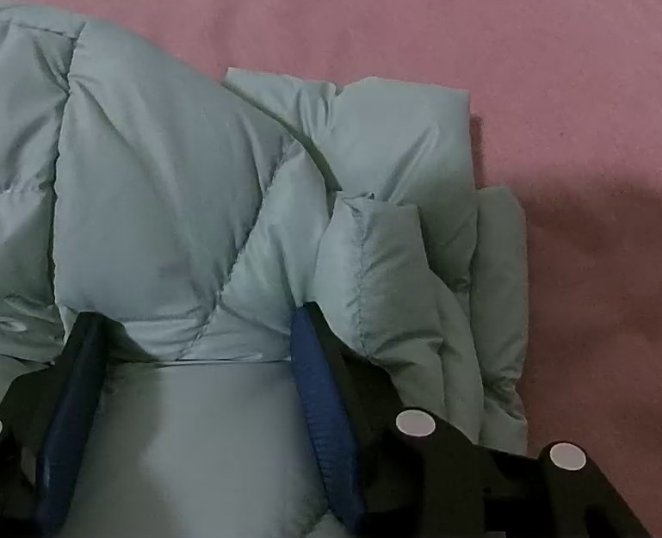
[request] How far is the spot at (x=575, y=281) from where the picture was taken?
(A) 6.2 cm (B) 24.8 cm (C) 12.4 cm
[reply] (C) 12.4 cm
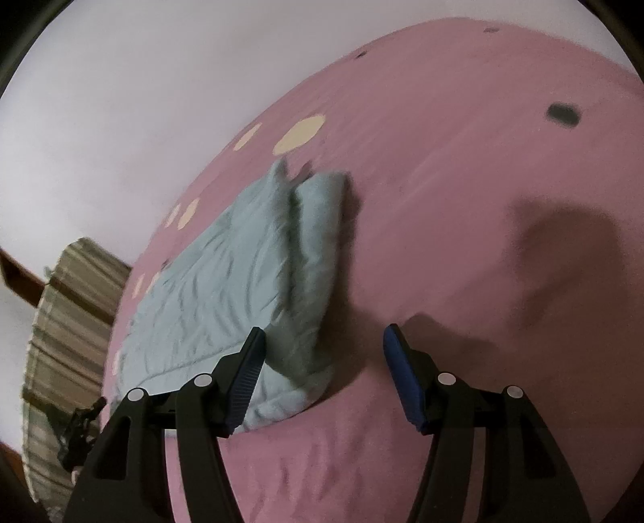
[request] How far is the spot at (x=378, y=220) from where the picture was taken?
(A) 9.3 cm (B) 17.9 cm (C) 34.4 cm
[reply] (B) 17.9 cm
